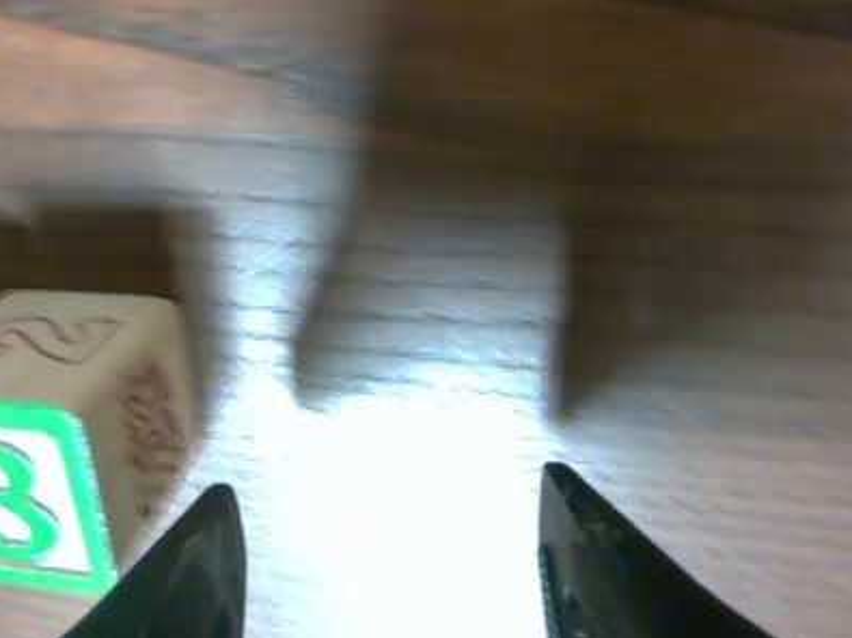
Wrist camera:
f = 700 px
Q1. Where is the cube at (33, 412) relative to my fingertips, in my own frame, in millimetres?
A1. 39 mm left, 22 mm up, 4 mm back

